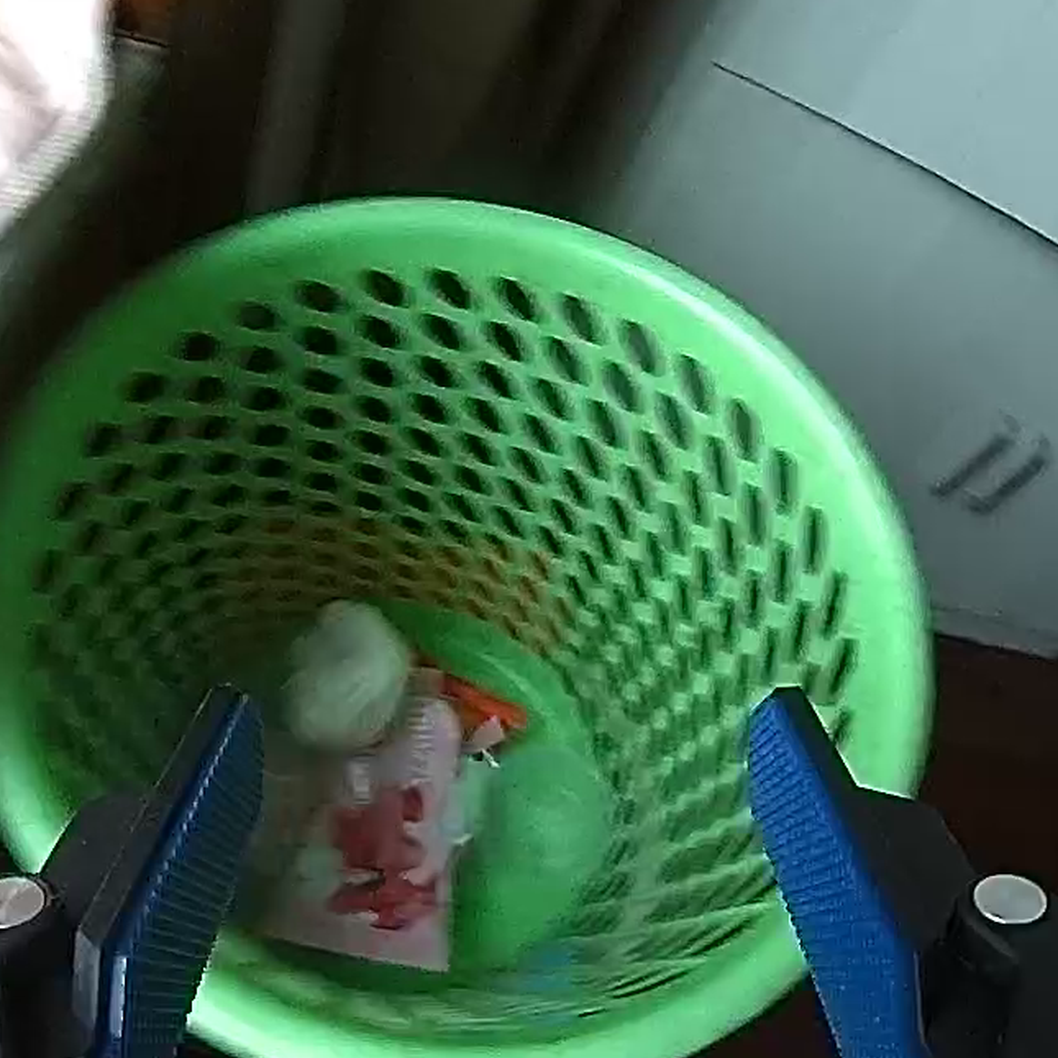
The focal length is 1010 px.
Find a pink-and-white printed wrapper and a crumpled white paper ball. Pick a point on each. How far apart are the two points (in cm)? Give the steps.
Pink-and-white printed wrapper: pixel (376, 853), depth ~ 40.3 cm
Crumpled white paper ball: pixel (348, 676), depth ~ 39.9 cm
Difference in the image plane ~ 8.0 cm
Depth difference = 40.3 - 39.9 = 0.4 cm
Distance = sqrt(difference in the image plane**2 + depth difference**2) = sqrt(8.0**2 + 0.4**2) = 8.0 cm
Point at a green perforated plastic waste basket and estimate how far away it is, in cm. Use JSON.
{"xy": [171, 387], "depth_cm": 31.8}
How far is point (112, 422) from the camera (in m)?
0.295
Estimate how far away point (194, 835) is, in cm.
9.1
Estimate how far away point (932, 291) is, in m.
0.589
